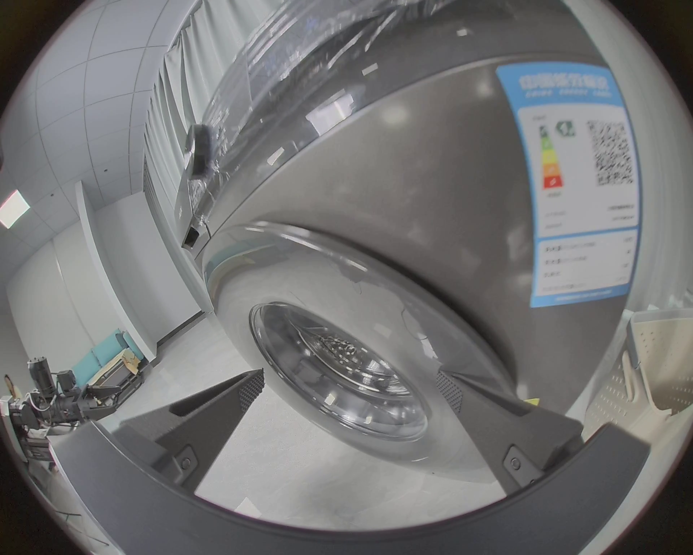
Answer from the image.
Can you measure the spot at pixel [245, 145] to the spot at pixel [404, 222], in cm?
Around 11.8 cm.
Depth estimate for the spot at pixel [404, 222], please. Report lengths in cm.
Around 8.8 cm.
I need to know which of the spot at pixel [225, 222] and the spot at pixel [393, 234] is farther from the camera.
The spot at pixel [225, 222].
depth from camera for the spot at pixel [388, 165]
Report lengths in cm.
Around 7.7 cm.
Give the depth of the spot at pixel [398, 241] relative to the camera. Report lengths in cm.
Around 9.4 cm.
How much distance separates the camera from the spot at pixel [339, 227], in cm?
Around 10.7 cm.
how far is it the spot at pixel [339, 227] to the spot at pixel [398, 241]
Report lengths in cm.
Around 3.5 cm.
